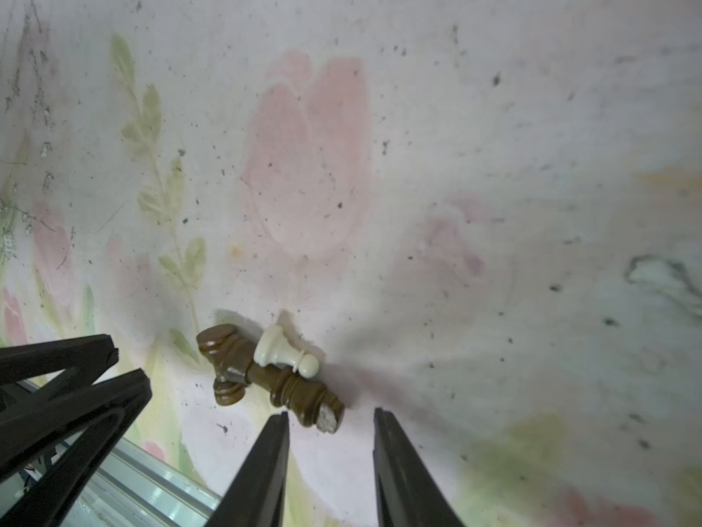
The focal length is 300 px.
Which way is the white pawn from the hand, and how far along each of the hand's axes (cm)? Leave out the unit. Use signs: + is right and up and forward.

-2.1, +0.8, +2.4

